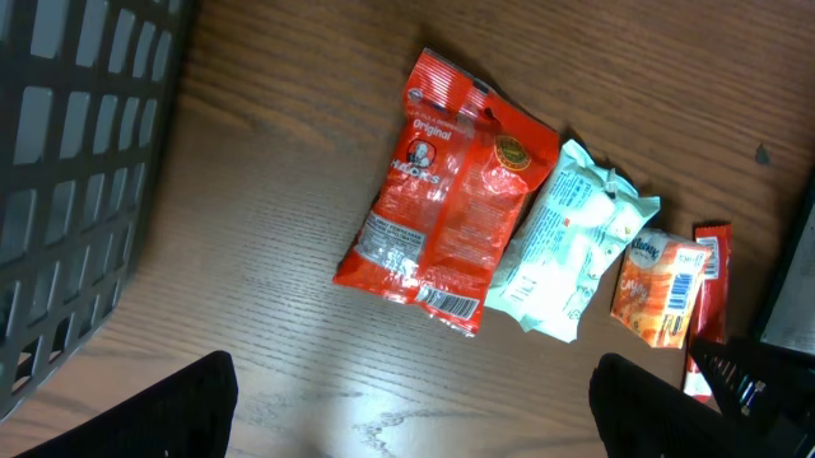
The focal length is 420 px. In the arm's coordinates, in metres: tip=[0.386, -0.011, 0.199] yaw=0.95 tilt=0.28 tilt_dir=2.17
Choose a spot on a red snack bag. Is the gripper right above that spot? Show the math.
Red snack bag: at (476, 152)
Spot straight below the gripper: (381, 229)
Offset right in the picture: about 0.059 m
Offset up in the picture: about 0.051 m
Picture right, in the arm's axes = (cos(yaw), sin(yaw)) = (cos(0.95), sin(0.95)) = (0.582, 0.813)
Picture up, in the arm's axes = (-sin(yaw), cos(yaw)) = (-0.813, 0.582)
Move = offset right * picture right + offset up * picture up = 0.059 * (0.582, 0.813) + 0.051 * (-0.813, 0.582) = (-0.007, 0.078) m
Target = tip + move = (0.386, -0.011) + (-0.007, 0.078) = (0.379, 0.067) m
Length of the move = sqrt((-0.007)^2 + 0.078^2) = 0.078 m
Lined up (within 0.02 m)? 0.078 >= 0.02, so no
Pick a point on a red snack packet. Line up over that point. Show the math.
Red snack packet: at (715, 235)
Spot straight below the gripper: (381, 229)
Offset right in the picture: about 0.259 m
Offset up in the picture: about -0.010 m
Picture right, in the arm's axes = (cos(yaw), sin(yaw)) = (cos(0.95), sin(0.95)) = (0.582, 0.813)
Picture up, in the arm's axes = (-sin(yaw), cos(yaw)) = (-0.813, 0.582)
Move = offset right * picture right + offset up * picture up = 0.259 * (0.582, 0.813) + (-0.010) * (-0.813, 0.582) = (0.159, 0.205) m
Target = tip + move = (0.386, -0.011) + (0.159, 0.205) = (0.545, 0.194) m
Length of the move = sqrt(0.159^2 + 0.205^2) = 0.259 m
Lined up to begin with (within 0.02 m)? 0.259 >= 0.02, so no
